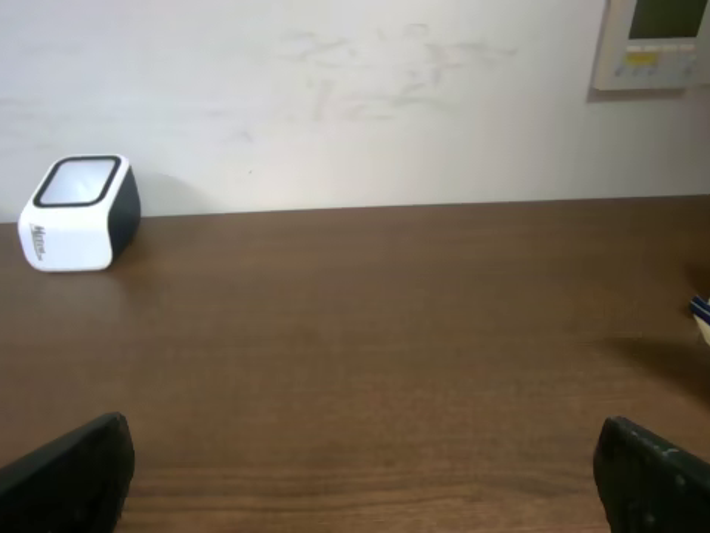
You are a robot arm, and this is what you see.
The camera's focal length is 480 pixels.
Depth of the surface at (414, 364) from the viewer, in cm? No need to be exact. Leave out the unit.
36
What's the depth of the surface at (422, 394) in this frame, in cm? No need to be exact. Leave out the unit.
34
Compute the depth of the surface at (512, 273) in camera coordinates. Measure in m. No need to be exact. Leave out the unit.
0.48
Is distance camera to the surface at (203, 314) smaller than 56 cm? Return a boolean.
True
